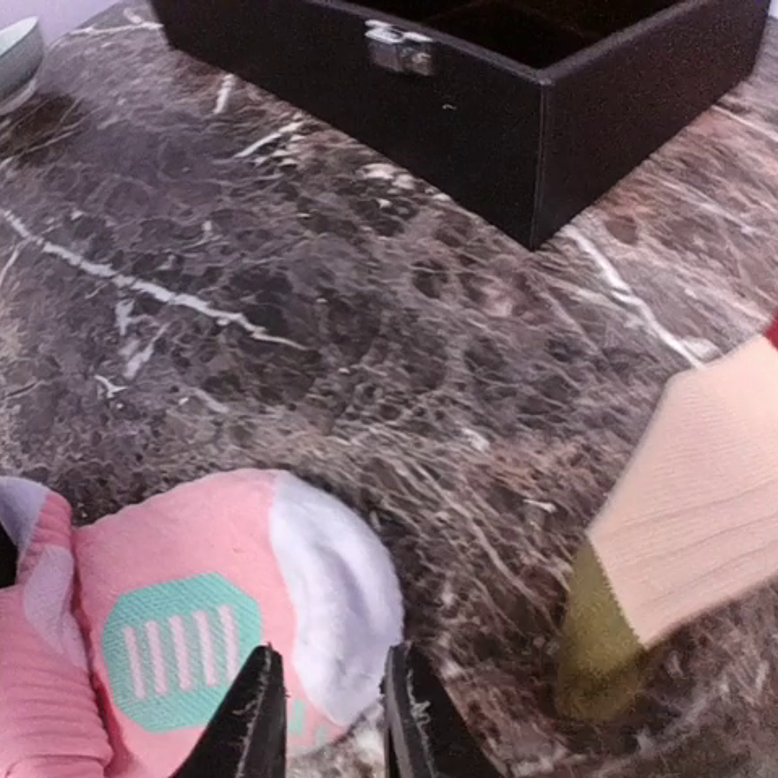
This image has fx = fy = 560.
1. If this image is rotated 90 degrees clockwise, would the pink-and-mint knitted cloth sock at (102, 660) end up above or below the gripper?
Above
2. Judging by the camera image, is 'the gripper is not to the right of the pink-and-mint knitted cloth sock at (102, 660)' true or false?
False
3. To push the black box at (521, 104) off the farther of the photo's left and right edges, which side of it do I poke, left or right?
Right
